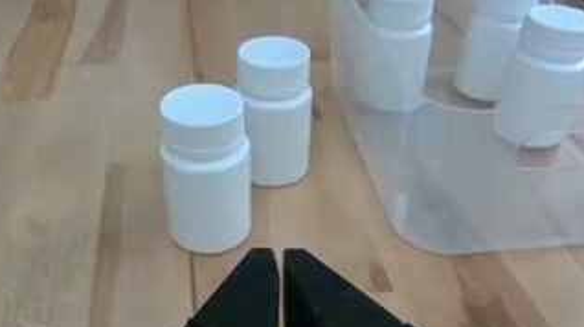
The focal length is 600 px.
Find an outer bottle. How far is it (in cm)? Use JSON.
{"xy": [202, 109], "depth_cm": 25.2}
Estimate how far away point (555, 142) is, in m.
0.23
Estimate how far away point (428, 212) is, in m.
0.27
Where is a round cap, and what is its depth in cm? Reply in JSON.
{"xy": [270, 56], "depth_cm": 28.9}
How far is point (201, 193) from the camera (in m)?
0.26
